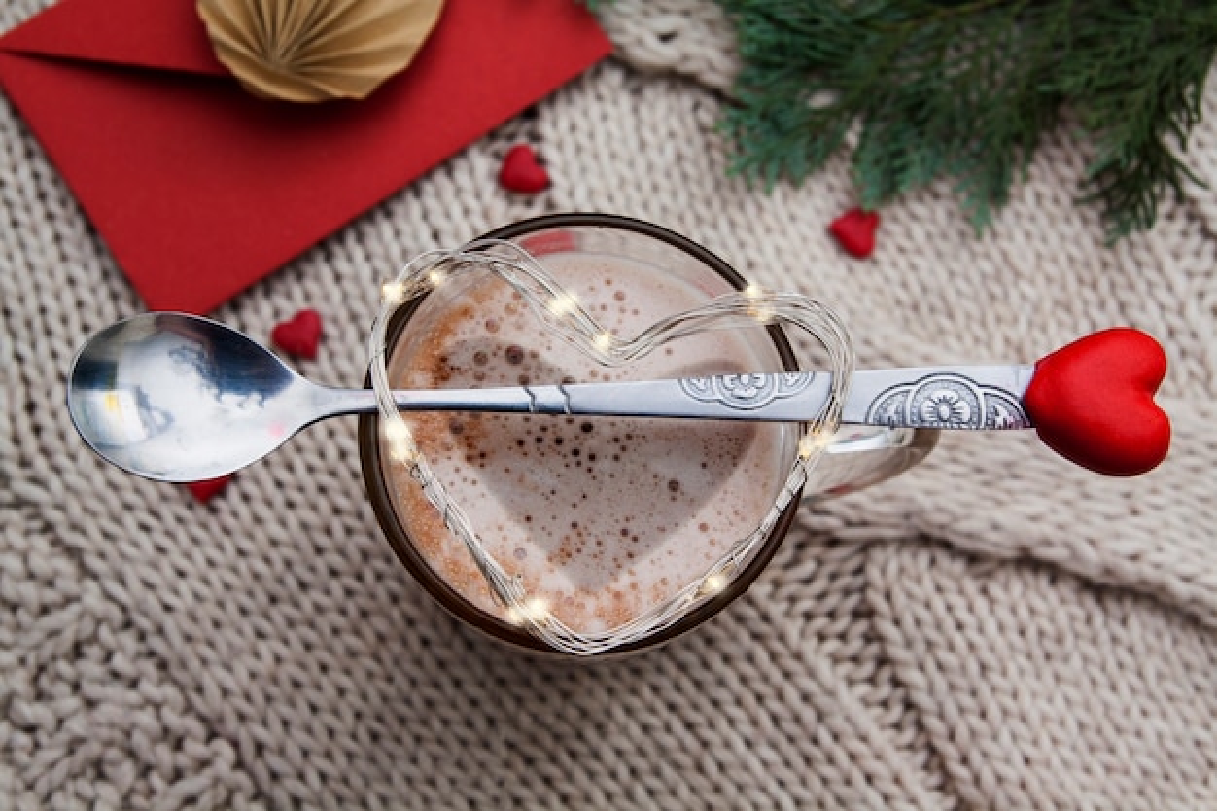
Q: camera to the spoon handle at (766,395) distance pls
(Unit: m) Roughly is fine. Digits only.
A: 0.31
Q: How far from the camera would you say the spoon with red heart handle at (263,399) is? (Unit: m) Roughly is fine. Digits only.
A: 0.32
Q: Where along the depth axis is the spoon bowl, counting from the camera? (Unit: m) Roughly is fine. Digits only.
A: 0.32
Q: Does the red heart on spoon at (1103,401) appear deeper in the image than point (69,298)?
A: no
